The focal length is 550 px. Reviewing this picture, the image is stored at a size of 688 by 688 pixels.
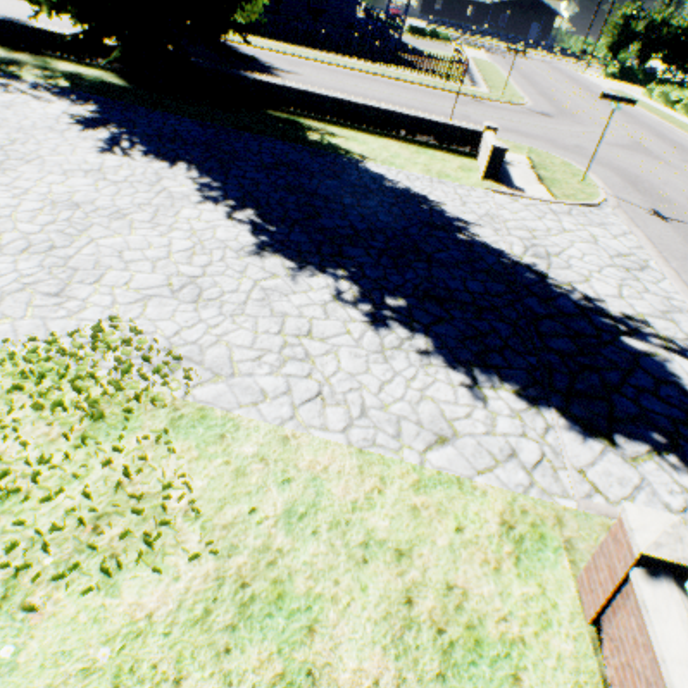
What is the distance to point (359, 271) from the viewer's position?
347 inches

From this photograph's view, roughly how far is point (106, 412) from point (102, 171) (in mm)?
6460

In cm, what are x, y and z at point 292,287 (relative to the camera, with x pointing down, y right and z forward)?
(-87, -76, 798)

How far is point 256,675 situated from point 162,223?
269 inches

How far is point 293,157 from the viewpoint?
509 inches

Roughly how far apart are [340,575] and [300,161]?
10.4 m

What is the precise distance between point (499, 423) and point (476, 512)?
1405 millimetres

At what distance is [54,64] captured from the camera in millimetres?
15770

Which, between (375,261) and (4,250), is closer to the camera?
(4,250)

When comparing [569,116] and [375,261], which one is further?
[569,116]

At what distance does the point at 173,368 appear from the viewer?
6.05 meters

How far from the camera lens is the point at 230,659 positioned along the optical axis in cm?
391

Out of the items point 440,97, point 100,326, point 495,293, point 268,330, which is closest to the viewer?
point 100,326

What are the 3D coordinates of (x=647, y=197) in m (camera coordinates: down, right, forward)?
(-4.51, 9.14, 16.62)

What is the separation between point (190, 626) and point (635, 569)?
317 cm

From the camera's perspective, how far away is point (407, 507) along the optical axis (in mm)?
5252

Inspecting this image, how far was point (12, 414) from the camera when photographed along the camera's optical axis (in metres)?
5.08

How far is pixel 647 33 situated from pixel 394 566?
64.7m

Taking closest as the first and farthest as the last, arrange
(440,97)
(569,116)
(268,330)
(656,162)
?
(268,330) < (656,162) < (440,97) < (569,116)

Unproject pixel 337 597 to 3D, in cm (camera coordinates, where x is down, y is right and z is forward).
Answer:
(188, -6, 443)

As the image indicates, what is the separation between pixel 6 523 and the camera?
4272 mm

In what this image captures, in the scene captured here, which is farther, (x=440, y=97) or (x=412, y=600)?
(x=440, y=97)

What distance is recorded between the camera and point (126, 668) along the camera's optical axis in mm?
3730
